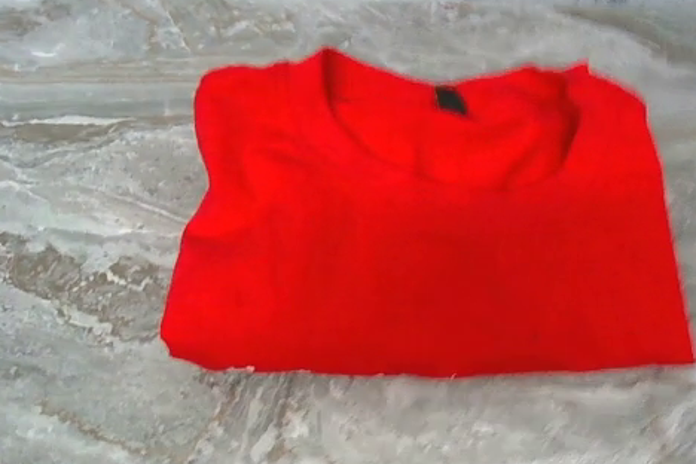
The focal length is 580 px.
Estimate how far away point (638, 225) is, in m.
0.30
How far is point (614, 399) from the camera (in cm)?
29.4
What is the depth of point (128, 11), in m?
0.37
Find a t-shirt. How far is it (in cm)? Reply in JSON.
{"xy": [435, 237], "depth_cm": 27.1}
